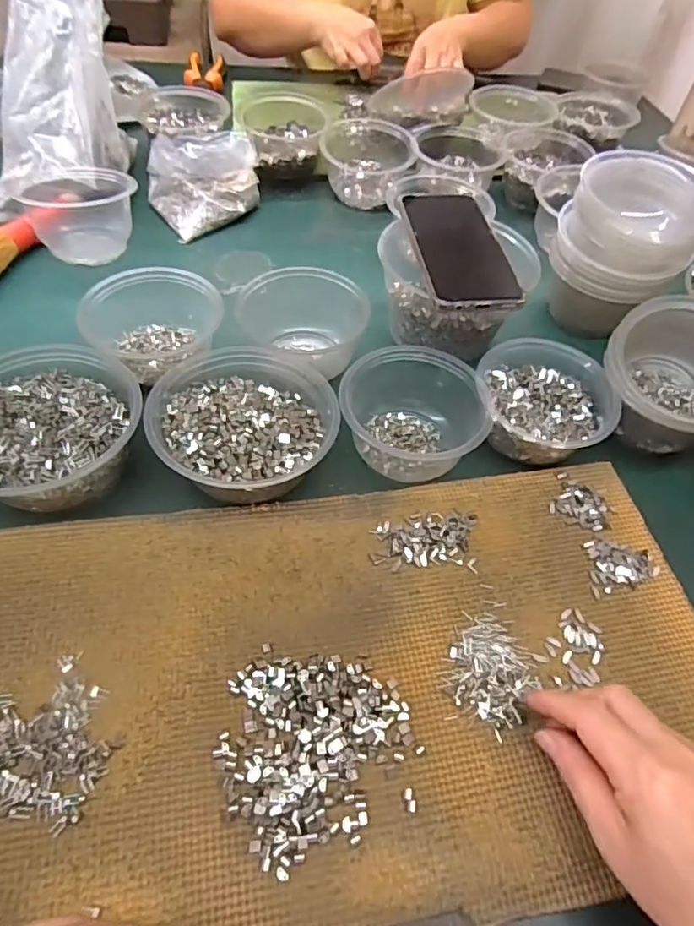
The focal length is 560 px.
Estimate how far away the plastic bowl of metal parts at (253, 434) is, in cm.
43.4
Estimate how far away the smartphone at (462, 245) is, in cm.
49.4
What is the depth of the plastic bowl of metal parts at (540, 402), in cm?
46.8
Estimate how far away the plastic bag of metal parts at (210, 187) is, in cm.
64.4
